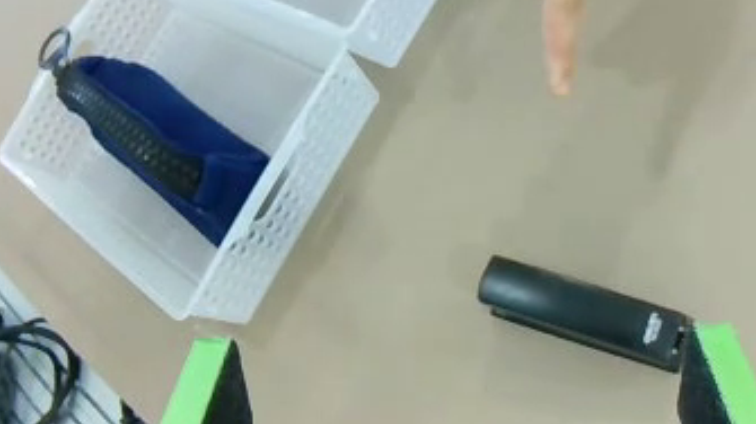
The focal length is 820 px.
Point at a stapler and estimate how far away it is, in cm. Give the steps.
Pixel: (585, 314)
Opposite edges: (573, 342), (591, 284)
Apparent size = sqrt((591 - 573)^2 + (342 - 284)^2) = 61 px
Actual size ≈ 3.3 cm
Distance = focal length * actual size / apparent size = 820 * 3.3 / 61 = 44.4 cm
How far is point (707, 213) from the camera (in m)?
0.465
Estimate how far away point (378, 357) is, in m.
0.509
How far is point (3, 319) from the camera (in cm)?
85.4
